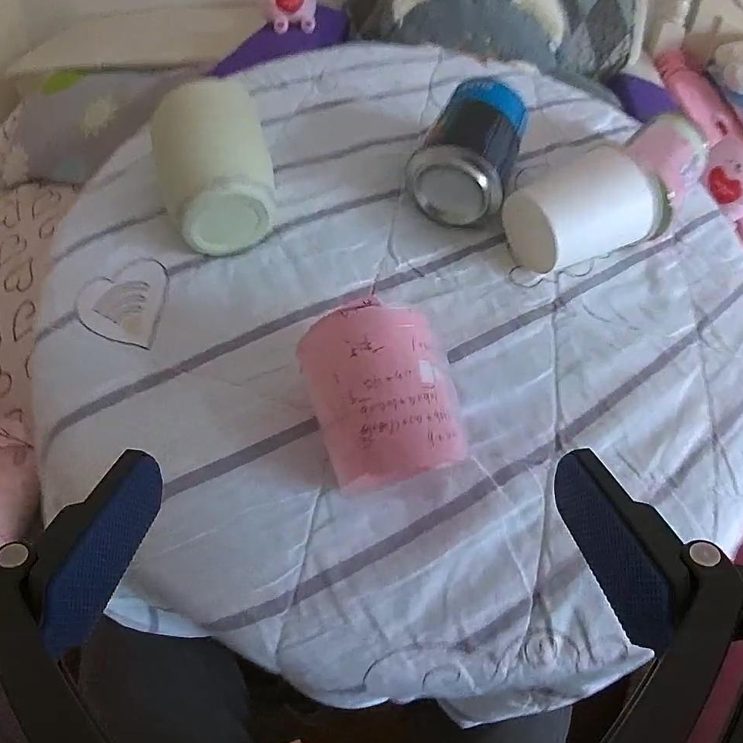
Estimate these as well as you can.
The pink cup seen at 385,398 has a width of 5.6 cm.
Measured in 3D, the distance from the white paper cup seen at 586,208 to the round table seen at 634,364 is 9.5 cm.
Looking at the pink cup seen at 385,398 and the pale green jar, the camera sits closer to the pink cup.
